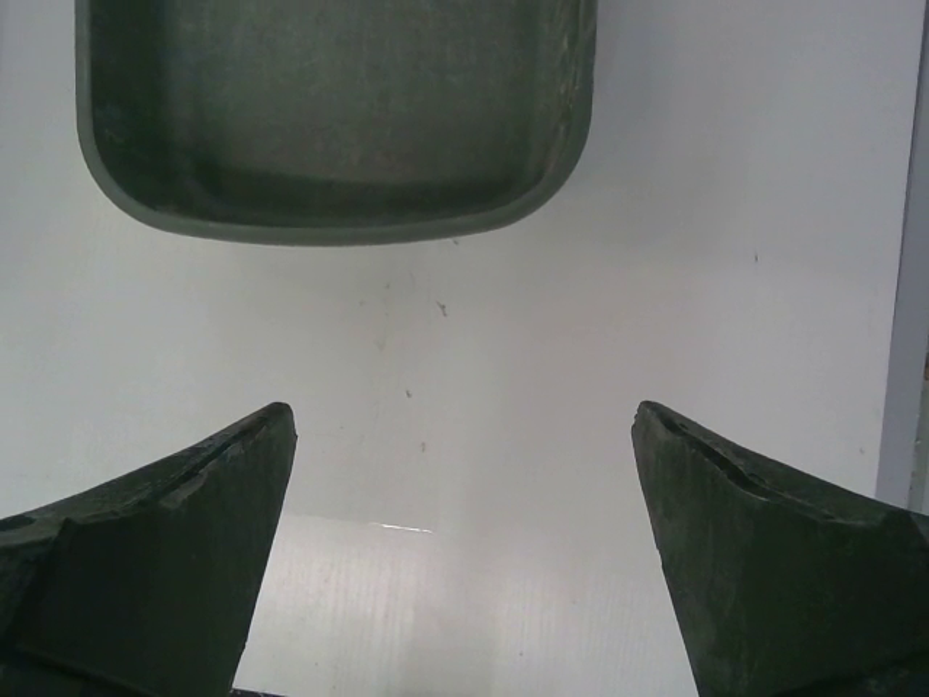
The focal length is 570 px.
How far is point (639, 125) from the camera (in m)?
0.322
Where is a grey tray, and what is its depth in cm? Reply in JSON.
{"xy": [276, 122], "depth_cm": 33.4}
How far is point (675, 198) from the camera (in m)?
0.321
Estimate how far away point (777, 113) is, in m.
0.318
